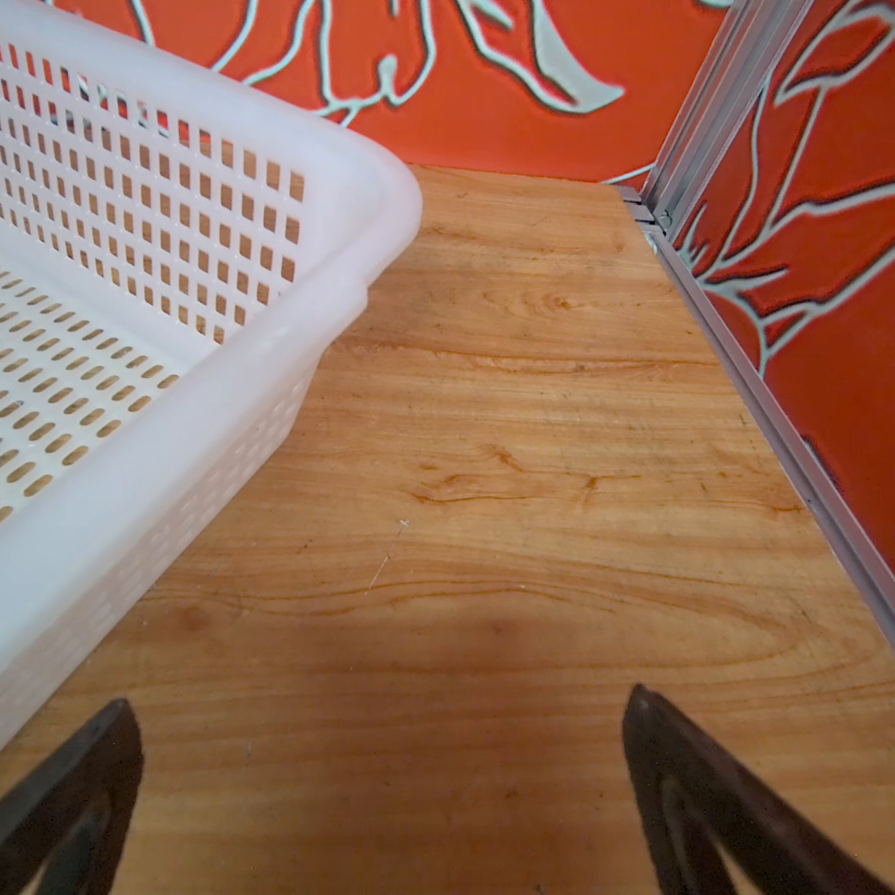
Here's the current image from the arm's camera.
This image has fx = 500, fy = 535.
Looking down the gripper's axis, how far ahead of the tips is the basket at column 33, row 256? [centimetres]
20.4 centimetres
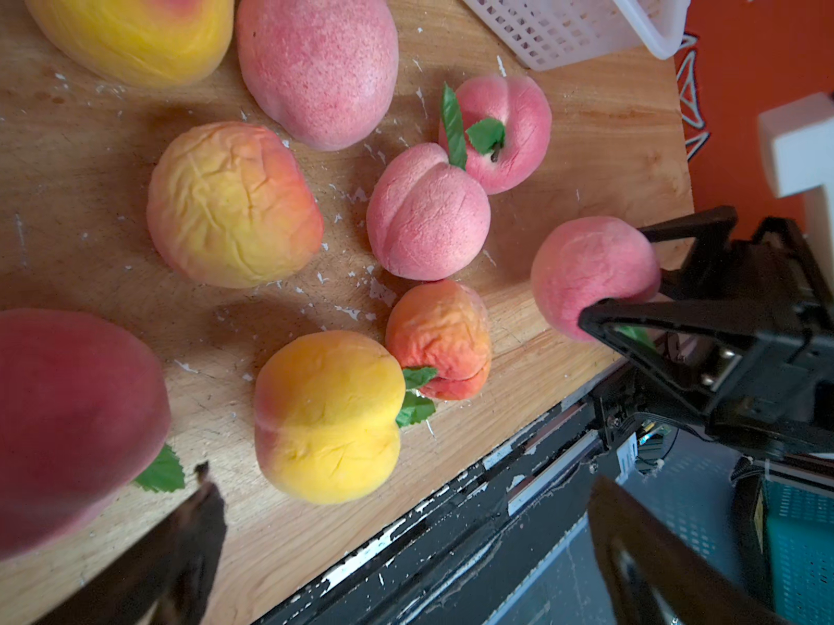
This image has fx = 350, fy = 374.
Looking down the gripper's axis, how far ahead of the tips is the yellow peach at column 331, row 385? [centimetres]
5.8 centimetres
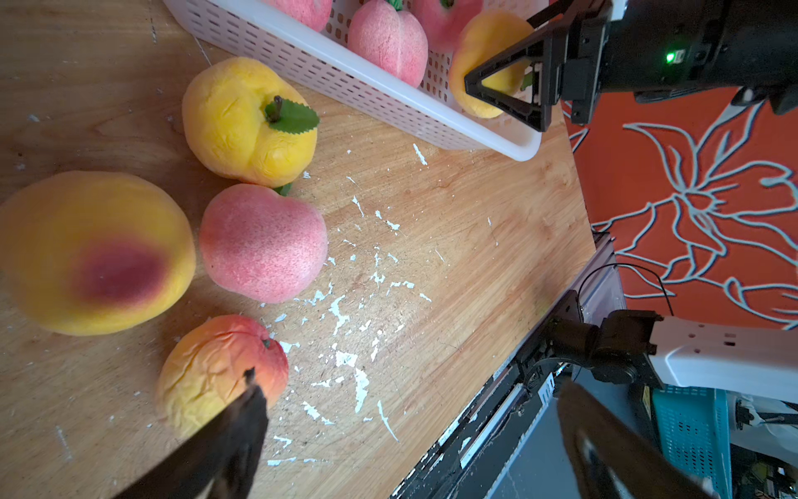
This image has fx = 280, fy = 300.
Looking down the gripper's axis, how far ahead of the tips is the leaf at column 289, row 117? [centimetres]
12.6 centimetres
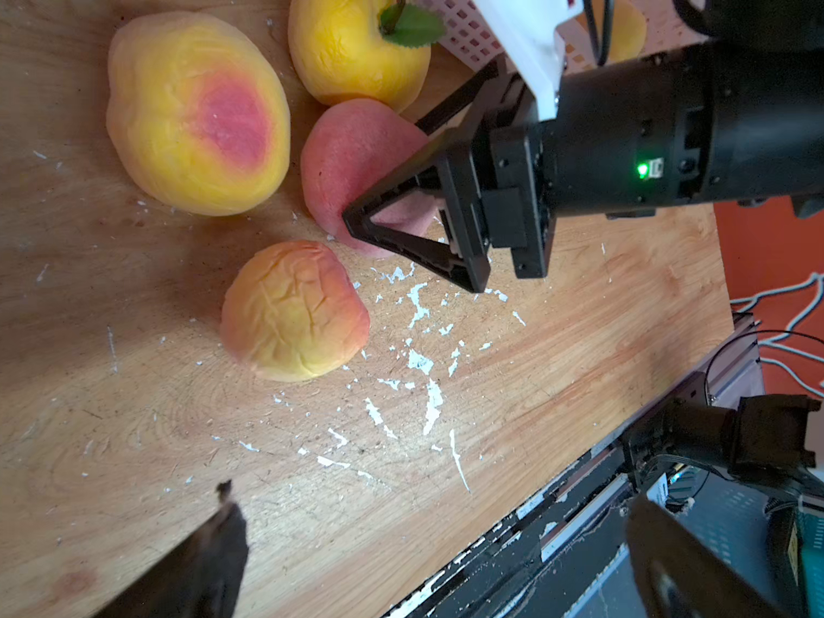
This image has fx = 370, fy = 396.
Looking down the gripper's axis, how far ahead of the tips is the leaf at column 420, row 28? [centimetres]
17.4 centimetres
